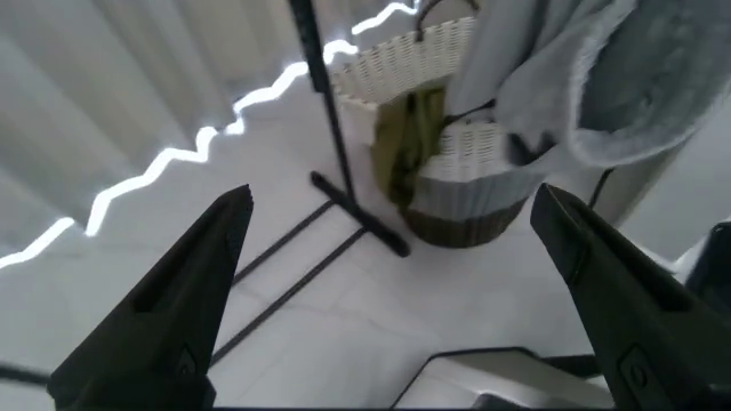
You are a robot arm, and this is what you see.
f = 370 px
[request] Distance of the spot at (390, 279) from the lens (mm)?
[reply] Approx. 953 mm
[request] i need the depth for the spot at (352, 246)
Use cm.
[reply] Approx. 101.9 cm
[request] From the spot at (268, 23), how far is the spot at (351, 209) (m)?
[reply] Approx. 0.783 m
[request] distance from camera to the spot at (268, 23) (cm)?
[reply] Approx. 131.4 cm
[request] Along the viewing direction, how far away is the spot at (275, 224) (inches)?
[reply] Approx. 43.3 in
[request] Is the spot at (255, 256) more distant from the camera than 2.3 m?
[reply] No
